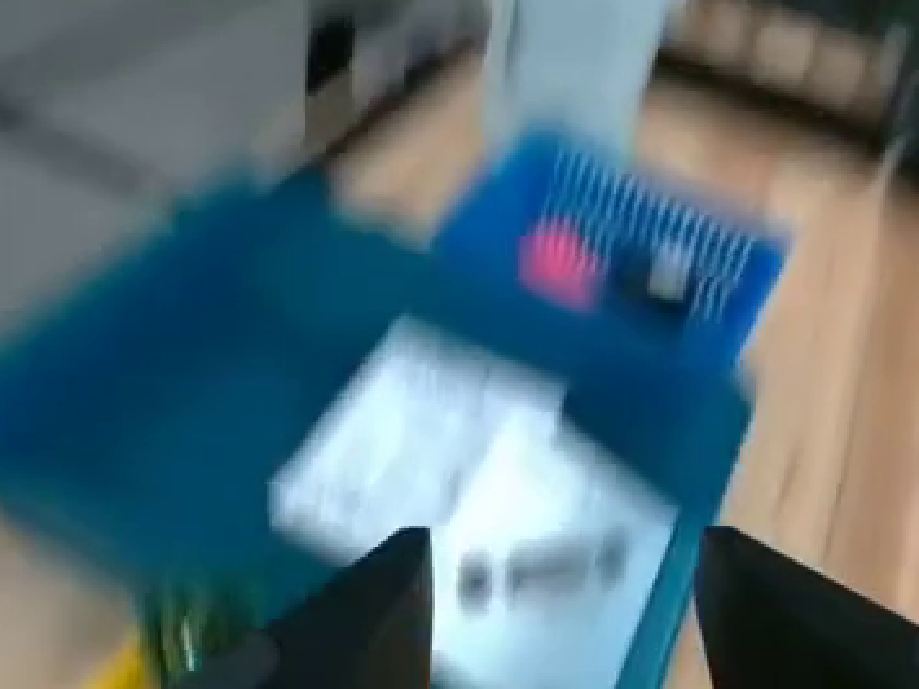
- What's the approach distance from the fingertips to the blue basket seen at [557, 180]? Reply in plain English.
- About 390 millimeters along the axis.
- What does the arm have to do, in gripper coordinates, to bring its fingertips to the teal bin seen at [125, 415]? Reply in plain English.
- Move 168 millimeters to the left, 63 millimeters down and 235 millimeters forward.
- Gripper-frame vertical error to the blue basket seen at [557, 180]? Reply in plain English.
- Just 22 millimeters up.
